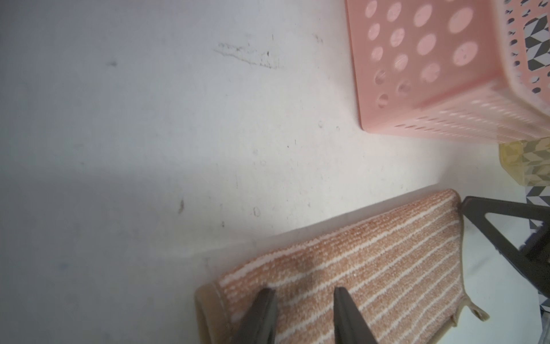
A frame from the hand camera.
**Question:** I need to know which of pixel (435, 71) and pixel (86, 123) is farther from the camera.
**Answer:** pixel (435, 71)

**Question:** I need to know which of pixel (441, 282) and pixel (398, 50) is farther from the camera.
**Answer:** pixel (441, 282)

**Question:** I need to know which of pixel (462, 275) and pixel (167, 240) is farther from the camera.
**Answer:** pixel (462, 275)

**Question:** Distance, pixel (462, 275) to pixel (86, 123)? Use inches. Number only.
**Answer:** 12.8

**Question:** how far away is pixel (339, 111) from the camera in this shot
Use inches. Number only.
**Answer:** 5.8

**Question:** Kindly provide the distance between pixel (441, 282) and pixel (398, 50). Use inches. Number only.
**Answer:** 7.7

